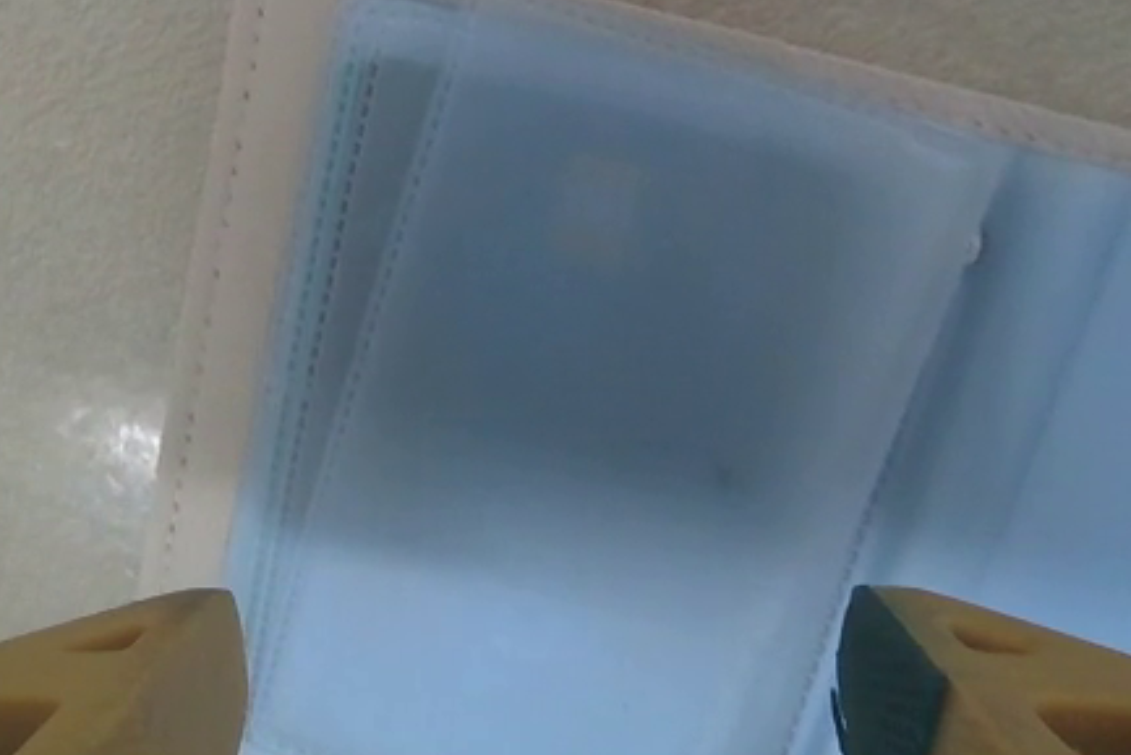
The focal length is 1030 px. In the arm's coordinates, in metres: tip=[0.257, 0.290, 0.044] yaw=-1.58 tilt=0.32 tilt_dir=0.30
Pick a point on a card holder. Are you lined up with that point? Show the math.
Card holder: pixel (651, 429)
Spot straight below the gripper: (572, 519)
Gap right in the image ≈ 0.009 m
Gap up in the image ≈ 0.012 m
Image right, in the arm's axes = (cos(yaw), sin(yaw)) = (cos(-1.58), sin(-1.58)) = (-0.009, -1.000)
Image up, in the arm's axes = (-sin(yaw), cos(yaw)) = (1.000, -0.009)
Move = gap right · image right + gap up · image up = 0.009 · (-0.009, -1.000) + 0.012 · (1.000, -0.009) = (0.012, -0.009) m
Goal = tip + move = (0.257, 0.290) + (0.012, -0.009) = (0.269, 0.281) m
Length of the move = √(0.012² + (-0.009)²) = 0.015 m
Lined up (within 0.02 m)? 0.015 < 0.02, so yes
